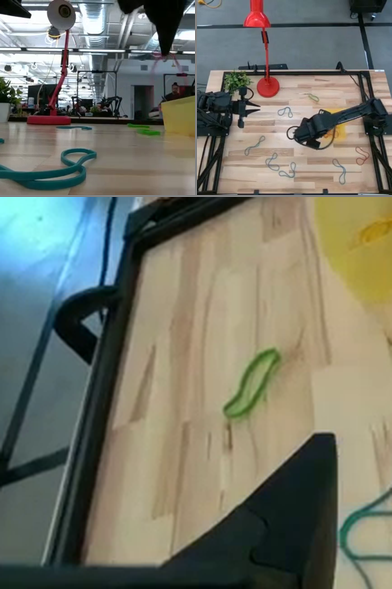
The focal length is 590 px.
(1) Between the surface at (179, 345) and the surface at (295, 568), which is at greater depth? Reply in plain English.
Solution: The surface at (179, 345) sits farther back.
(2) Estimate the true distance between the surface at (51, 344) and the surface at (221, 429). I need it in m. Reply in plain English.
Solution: Around 2.285 m.
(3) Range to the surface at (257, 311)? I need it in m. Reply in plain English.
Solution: Estimated at 0.586 m.
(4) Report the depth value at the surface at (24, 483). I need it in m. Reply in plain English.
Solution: The camera is 2.199 m from the surface at (24, 483).
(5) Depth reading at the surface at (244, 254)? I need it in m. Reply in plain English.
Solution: It's 0.664 m away.
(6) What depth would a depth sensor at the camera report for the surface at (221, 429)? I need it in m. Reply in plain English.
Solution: Roughly 0.520 m from the viewpoint.
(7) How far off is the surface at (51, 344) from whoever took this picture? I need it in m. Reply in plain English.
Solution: Estimated at 2.702 m.
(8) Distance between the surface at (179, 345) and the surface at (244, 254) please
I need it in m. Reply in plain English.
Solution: Roughly 0.135 m.
